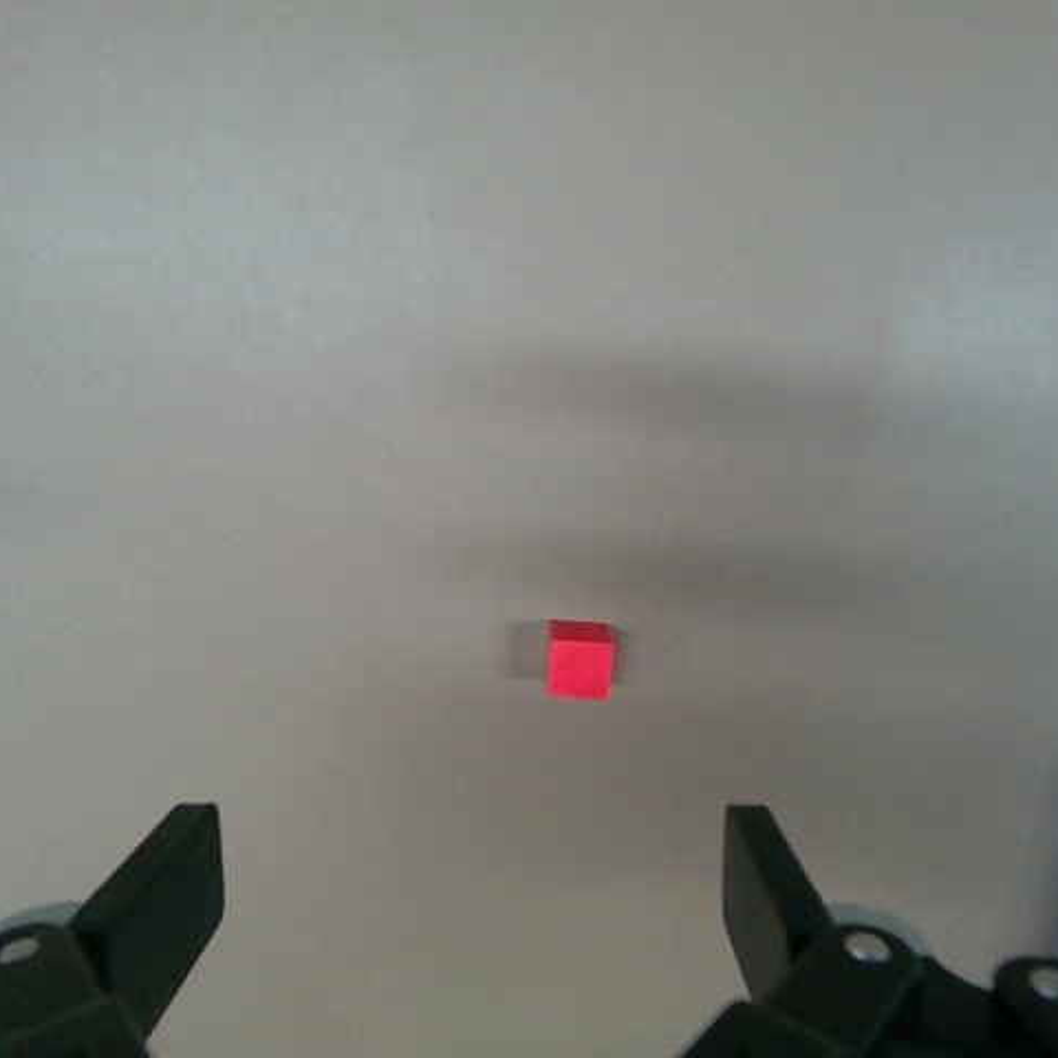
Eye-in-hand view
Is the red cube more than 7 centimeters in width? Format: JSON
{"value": false}
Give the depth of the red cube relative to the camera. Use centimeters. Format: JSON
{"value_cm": 47.9}
